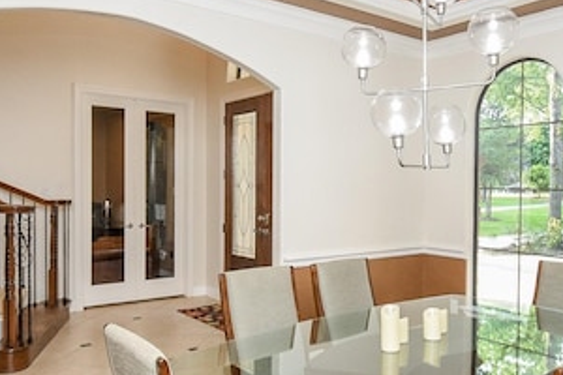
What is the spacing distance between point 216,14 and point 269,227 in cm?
245

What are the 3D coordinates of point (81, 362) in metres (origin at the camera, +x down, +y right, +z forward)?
(1.35, -1.51, 4.33)

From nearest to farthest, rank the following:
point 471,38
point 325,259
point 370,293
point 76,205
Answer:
point 471,38 → point 370,293 → point 325,259 → point 76,205

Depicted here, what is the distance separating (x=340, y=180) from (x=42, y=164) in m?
3.30

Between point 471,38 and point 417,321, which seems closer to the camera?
point 471,38

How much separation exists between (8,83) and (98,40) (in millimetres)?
1020

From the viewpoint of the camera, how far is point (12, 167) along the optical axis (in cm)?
570

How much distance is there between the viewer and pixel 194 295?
675 centimetres

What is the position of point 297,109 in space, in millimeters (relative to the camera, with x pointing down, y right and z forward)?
(-564, 132, 4029)

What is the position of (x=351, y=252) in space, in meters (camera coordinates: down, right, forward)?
(0.52, 0.57, 4.32)

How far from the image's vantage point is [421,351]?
2.29 m

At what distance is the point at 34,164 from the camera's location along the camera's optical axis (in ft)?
19.1

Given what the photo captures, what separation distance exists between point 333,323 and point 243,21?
2109 mm

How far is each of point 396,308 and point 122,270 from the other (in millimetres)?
4409

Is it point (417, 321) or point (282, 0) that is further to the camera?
point (282, 0)

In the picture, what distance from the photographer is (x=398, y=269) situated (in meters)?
4.61

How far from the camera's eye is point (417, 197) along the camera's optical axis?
4766mm

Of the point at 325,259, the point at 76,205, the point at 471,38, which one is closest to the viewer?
the point at 471,38

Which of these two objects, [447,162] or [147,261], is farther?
[147,261]

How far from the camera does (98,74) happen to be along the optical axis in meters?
6.17

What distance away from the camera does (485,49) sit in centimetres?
217

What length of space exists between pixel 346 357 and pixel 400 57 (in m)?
3.07

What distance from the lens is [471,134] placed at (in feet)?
14.3
